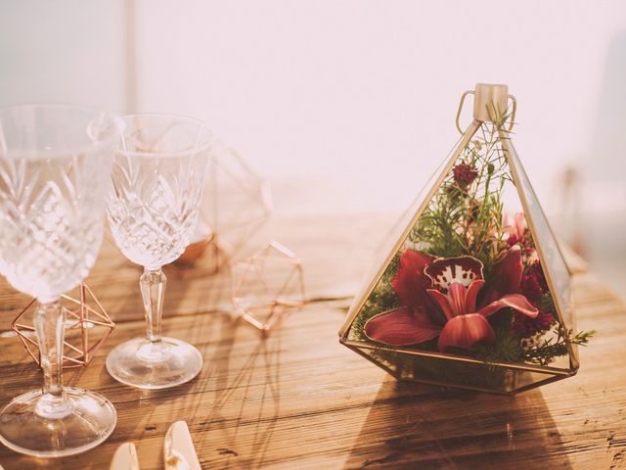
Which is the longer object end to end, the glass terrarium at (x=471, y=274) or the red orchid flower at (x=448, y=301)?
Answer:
The glass terrarium
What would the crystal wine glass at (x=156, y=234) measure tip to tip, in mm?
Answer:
About 167 millimetres
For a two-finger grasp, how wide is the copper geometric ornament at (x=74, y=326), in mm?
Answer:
About 65 millimetres
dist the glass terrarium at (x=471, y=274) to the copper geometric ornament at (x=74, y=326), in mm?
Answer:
About 259 millimetres
